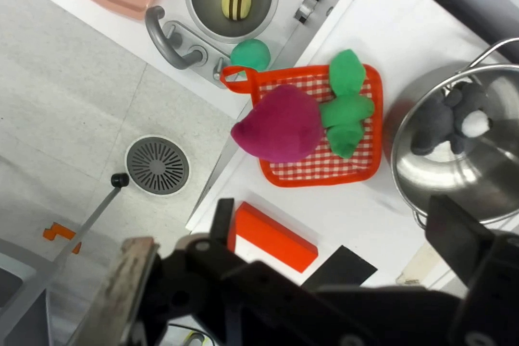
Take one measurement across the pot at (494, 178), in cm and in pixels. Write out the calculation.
Real size ≈ 12.9 cm
Opposite edges: (449, 65), (514, 214)
Size in the image = sqrt((514 - 449)^2 + (214 - 65)^2) = 163 px
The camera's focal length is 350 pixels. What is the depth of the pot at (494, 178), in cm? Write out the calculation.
Distance from the camera = focal length * real size / size in the image = 350 * 12.9 / 163 = 27.7 cm
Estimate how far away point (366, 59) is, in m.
0.286
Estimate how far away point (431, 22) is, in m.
0.272
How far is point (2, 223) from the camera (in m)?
1.496
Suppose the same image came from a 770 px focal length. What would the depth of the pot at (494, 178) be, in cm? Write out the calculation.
Distance from the camera = focal length * real size / size in the image = 770 * 12.9 / 163 = 60.9 cm
